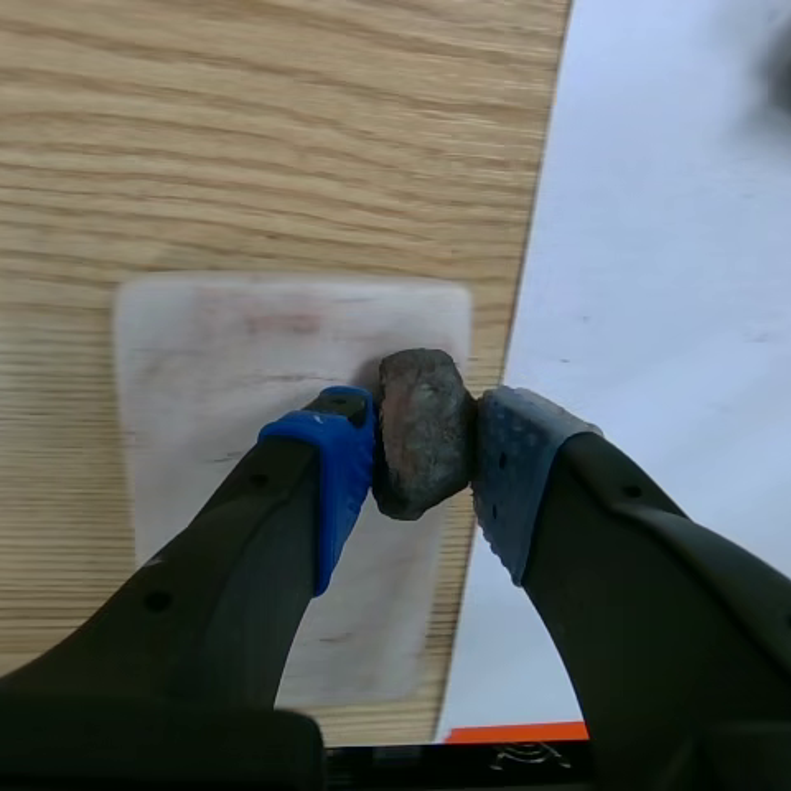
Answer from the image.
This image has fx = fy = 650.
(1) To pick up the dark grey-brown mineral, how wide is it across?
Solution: 21 mm
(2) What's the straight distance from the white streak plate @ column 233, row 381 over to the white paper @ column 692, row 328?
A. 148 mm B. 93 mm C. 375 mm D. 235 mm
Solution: B. 93 mm
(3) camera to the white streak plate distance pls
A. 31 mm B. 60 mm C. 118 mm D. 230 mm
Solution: C. 118 mm
